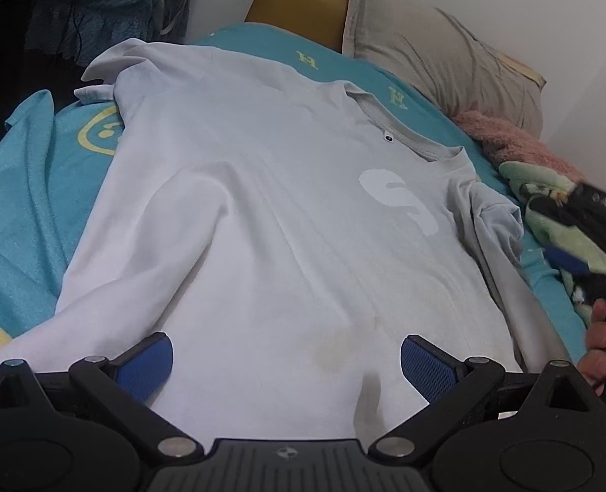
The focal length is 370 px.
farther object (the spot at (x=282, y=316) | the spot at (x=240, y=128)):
the spot at (x=240, y=128)
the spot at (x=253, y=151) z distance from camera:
0.28 m
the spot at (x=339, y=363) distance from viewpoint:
0.19 m
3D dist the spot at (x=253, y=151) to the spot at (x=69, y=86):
0.79 m
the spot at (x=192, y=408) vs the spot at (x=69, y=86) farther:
the spot at (x=69, y=86)
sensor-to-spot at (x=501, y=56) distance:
0.88 m
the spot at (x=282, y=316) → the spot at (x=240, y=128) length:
0.18 m
